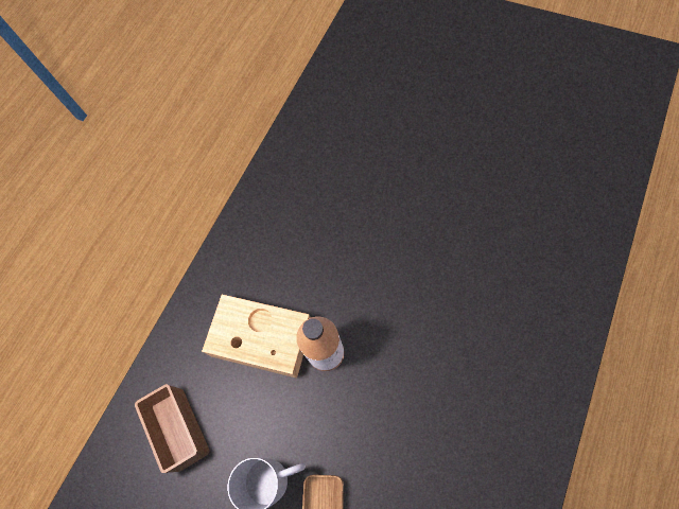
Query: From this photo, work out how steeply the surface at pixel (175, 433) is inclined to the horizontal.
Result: around 0 degrees
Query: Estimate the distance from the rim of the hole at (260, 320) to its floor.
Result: around 1.5 cm
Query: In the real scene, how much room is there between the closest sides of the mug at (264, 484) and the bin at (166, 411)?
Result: around 7.6 cm
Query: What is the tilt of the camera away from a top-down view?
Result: around 22 degrees
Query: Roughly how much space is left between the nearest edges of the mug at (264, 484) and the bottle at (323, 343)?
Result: around 15.7 cm
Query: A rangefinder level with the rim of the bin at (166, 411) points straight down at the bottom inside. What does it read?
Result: around 6.1 cm
